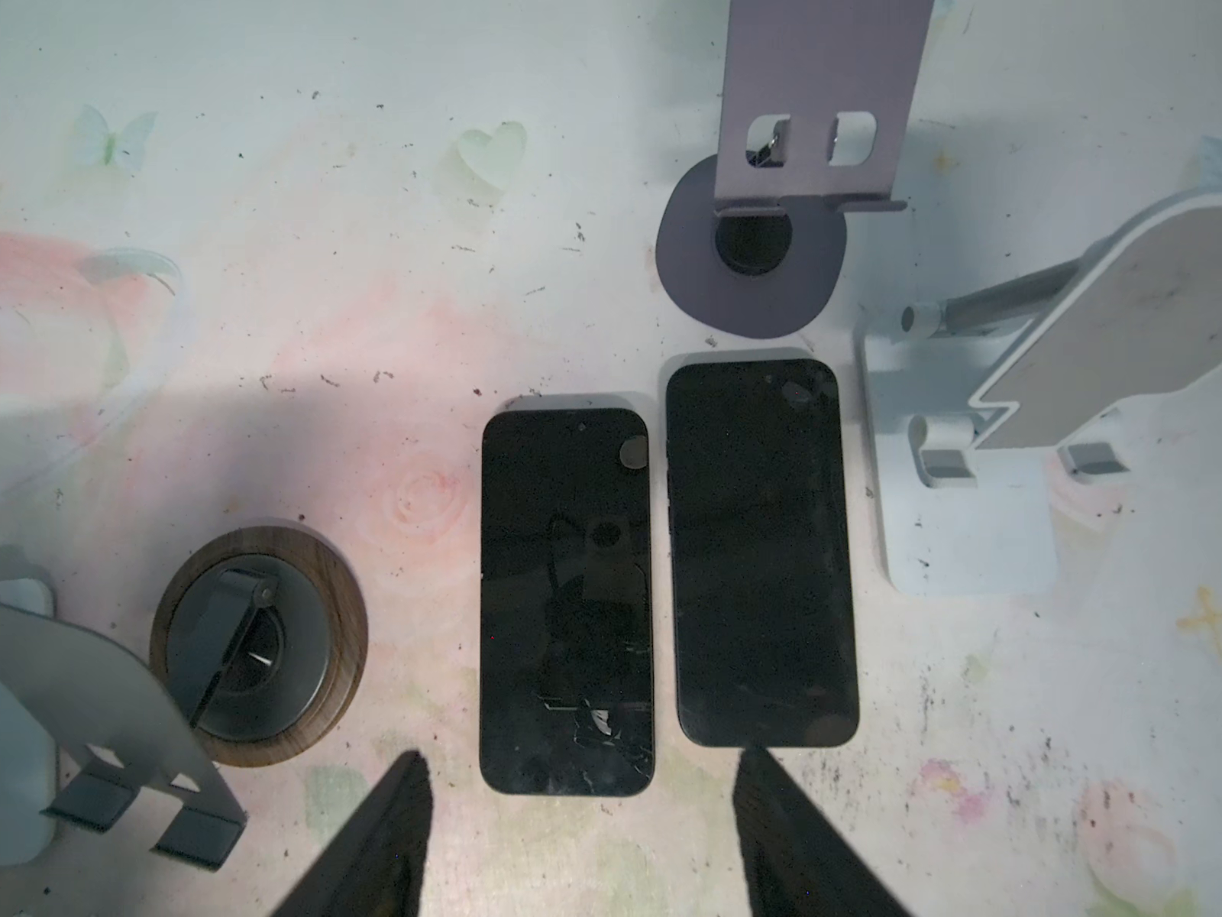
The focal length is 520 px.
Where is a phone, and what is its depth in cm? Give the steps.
Pixel: (754, 428)
Endpoints: (672, 558), (847, 551)
Span in pixels = sqrt((847 - 672)^2 + (558 - 551)^2) = 175 px
True span ≈ 7.2 cm
Depth = focal length * true span / span in pixels = 520 * 7.2 / 175 = 21.4 cm
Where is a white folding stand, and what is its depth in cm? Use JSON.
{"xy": [998, 374], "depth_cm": 14.9}
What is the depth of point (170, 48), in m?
0.27
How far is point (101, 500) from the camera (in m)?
0.24
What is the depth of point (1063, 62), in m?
0.24
